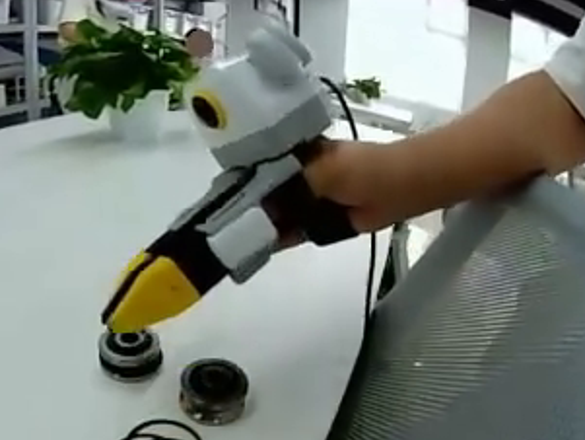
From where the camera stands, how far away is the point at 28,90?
87.10 inches

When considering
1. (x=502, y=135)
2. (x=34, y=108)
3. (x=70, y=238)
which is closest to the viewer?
(x=502, y=135)

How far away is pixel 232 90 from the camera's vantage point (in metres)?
0.23

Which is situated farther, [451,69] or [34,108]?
[451,69]

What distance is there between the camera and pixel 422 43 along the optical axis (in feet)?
16.69

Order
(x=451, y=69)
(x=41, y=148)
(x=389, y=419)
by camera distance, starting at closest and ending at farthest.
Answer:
(x=389, y=419)
(x=41, y=148)
(x=451, y=69)

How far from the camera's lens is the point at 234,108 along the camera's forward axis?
229 mm

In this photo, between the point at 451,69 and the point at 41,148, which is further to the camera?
the point at 451,69

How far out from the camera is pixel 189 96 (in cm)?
24.5

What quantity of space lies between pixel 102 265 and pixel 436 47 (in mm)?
5736

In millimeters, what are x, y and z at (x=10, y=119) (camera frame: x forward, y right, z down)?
(2323, -1856, -805)

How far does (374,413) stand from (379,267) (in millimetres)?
236

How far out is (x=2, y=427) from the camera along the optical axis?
17.1 cm

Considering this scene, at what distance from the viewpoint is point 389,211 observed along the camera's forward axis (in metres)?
0.27

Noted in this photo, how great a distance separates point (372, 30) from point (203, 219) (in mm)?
5725

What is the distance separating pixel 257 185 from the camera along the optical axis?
0.23m

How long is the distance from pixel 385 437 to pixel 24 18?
2849mm

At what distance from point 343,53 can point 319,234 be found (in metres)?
5.62

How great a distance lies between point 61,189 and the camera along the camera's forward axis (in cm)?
55.9

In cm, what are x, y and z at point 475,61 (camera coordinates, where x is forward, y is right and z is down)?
(497.1, 261.0, -222.2)

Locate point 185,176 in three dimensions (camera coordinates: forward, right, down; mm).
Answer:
(684, -178, -77)

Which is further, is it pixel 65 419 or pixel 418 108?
pixel 418 108

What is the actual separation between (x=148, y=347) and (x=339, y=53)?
570.3 cm
